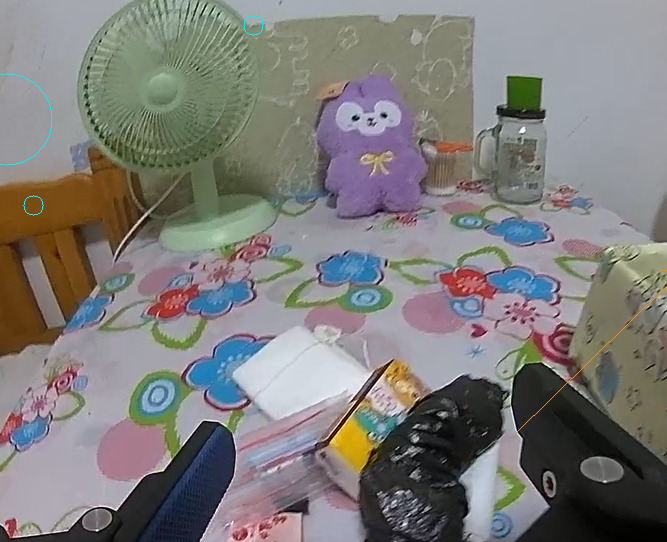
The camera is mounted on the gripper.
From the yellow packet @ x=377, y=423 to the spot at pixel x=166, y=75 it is 41 centimeters.
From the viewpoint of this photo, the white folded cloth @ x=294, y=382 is 29 centimeters away.
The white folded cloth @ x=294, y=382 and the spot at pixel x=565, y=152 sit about 69 centimeters from each other.
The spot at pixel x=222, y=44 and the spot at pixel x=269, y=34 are 22 centimeters apart.
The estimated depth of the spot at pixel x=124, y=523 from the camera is 7 centimeters.
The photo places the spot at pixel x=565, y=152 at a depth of 72 centimeters.
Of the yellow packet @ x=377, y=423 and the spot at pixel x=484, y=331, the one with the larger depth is the spot at pixel x=484, y=331.
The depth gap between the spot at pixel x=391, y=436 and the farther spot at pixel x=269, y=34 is 42 centimeters.
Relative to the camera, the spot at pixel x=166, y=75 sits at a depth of 43 centimeters.
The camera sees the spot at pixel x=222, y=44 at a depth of 44 centimeters.
